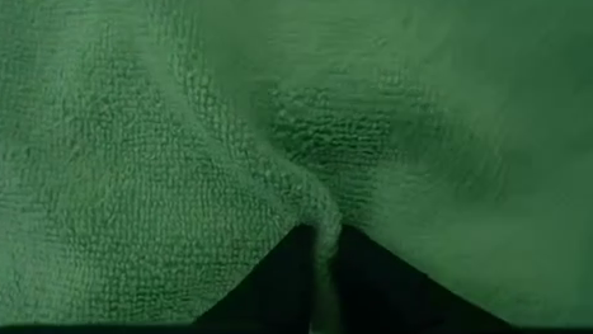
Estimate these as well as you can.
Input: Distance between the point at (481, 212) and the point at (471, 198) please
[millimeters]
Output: 4 mm
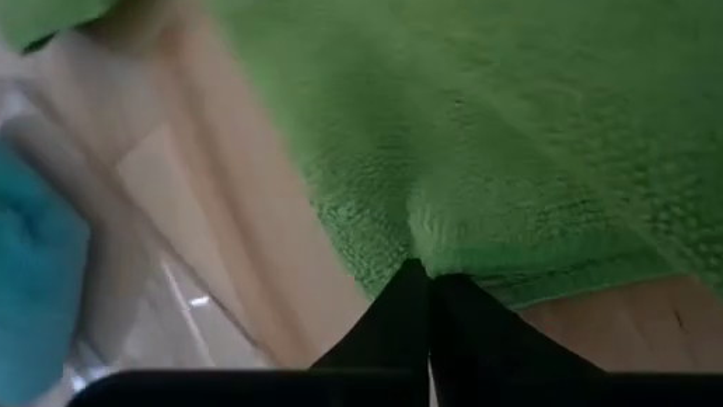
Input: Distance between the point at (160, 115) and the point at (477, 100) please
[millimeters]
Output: 116 mm
